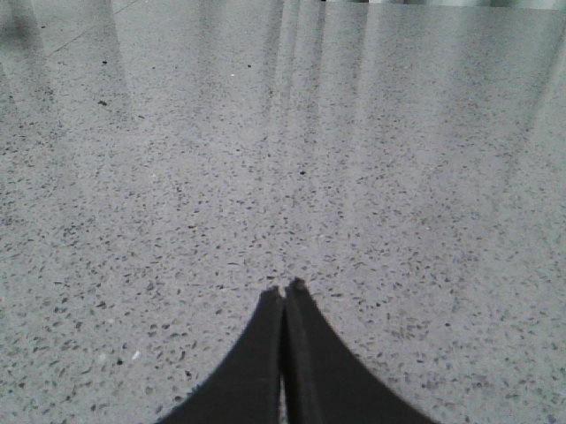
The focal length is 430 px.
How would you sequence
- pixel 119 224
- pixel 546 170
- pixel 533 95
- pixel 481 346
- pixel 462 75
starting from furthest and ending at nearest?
pixel 462 75
pixel 533 95
pixel 546 170
pixel 119 224
pixel 481 346

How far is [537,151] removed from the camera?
0.886 feet

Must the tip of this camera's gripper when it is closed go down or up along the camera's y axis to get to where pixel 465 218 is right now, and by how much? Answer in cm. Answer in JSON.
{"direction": "up", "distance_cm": 2.4}

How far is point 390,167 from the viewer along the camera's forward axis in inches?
9.96

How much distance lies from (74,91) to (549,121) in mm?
345

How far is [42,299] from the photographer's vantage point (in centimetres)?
17.1

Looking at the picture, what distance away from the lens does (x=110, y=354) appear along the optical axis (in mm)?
152

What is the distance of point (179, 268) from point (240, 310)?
0.036 meters

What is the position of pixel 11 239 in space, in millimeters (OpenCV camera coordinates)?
(-124, 17, 197)

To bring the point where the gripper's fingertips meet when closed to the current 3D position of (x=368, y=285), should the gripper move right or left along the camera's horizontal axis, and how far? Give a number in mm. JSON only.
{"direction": "right", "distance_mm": 33}

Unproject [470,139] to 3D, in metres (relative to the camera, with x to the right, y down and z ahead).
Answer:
(0.118, -0.041, 0.281)

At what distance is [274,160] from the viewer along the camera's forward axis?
25.7 centimetres

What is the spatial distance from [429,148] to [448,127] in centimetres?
3.6

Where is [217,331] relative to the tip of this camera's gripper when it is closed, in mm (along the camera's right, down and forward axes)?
(-26, 16, 43)

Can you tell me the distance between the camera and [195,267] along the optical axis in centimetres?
18.6

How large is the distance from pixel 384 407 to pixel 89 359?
122 mm

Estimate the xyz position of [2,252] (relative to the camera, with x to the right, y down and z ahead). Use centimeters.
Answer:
(-12.4, 2.2, 19.1)

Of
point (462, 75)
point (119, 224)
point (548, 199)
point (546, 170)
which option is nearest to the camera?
point (119, 224)

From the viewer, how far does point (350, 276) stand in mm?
183

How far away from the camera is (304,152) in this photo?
10.44 inches

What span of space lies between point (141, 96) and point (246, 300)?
21.4cm

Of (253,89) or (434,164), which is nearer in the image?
(434,164)

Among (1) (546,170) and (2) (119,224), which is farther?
(1) (546,170)

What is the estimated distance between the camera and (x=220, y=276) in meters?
0.182

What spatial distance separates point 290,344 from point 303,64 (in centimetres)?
33.5

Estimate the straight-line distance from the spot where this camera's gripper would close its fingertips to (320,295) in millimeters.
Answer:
60

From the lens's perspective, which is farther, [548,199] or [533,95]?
[533,95]
